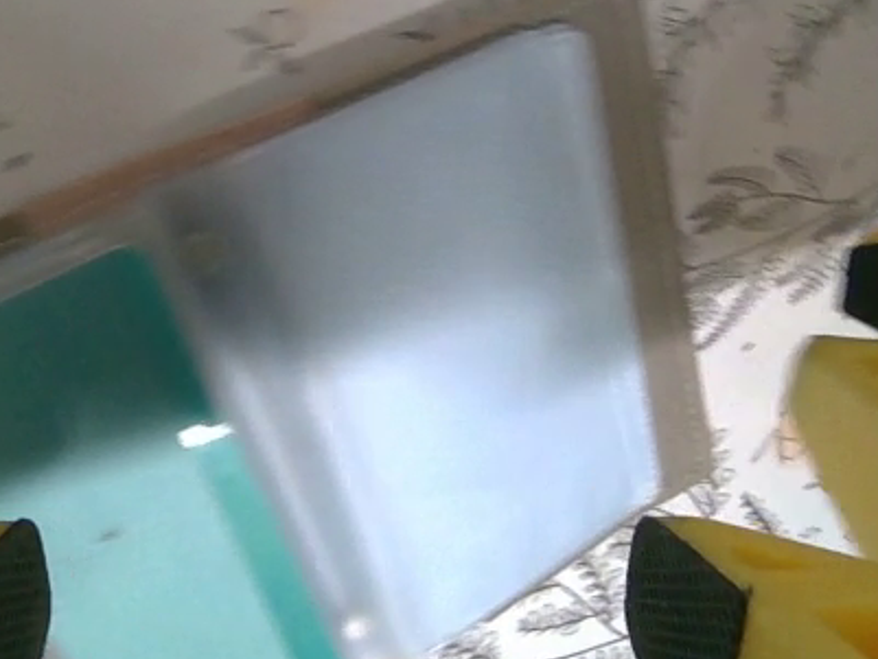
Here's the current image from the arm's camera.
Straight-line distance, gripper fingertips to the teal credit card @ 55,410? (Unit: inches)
1.8 inches.
